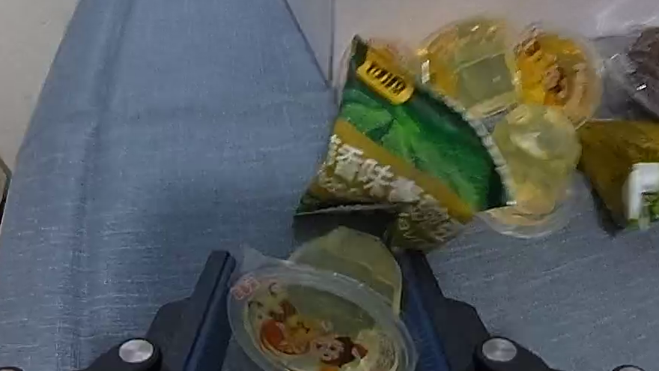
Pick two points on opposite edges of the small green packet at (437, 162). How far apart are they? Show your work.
Real size ≈ 5.2 cm
Edges: (332, 127), (507, 185)
Size in pixels = √((507 - 332)² + (185 - 127)²) = 184 px
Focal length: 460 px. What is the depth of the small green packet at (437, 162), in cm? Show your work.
Depth = focal length × real size / size in pixels = 460 × 5.2 / 184 = 13.0 cm
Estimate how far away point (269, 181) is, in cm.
16.3
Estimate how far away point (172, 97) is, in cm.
19.1
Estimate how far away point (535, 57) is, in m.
0.169
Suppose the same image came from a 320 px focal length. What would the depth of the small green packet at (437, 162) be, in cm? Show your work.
Depth = focal length × real size / size in pixels = 320 × 5.2 / 184 = 9.0 cm
